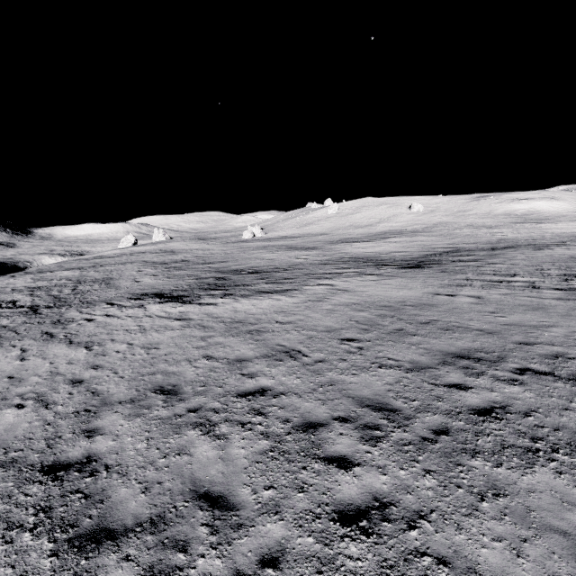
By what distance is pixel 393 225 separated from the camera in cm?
6562

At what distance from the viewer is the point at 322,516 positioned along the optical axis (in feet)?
14.9

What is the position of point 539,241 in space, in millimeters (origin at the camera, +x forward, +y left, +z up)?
(35000, -30570, 5633)

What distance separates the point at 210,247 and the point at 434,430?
5675 cm

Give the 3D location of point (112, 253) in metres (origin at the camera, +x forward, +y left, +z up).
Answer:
(61.09, 37.13, 7.35)

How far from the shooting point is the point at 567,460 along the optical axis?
521 centimetres

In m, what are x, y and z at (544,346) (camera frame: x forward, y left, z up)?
(9.37, -8.36, -1.92)

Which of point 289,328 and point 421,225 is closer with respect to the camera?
point 289,328

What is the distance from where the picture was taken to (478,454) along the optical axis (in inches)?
216

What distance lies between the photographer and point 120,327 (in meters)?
14.5

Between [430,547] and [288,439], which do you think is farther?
[288,439]

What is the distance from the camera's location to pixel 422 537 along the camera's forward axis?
414 centimetres

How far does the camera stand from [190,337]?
12.4 m

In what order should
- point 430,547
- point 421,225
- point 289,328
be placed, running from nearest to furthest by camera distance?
point 430,547 < point 289,328 < point 421,225

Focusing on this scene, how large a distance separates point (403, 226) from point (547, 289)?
5060cm

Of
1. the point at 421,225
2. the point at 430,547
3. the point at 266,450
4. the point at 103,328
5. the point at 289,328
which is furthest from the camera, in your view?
the point at 421,225

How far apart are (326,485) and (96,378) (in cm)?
822

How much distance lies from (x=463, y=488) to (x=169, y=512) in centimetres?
493

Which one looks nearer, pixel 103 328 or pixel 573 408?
pixel 573 408

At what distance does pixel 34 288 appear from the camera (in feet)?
88.2

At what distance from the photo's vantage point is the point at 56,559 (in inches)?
165

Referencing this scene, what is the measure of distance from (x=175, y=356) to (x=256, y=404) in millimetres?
4621

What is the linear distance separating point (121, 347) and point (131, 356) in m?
1.30
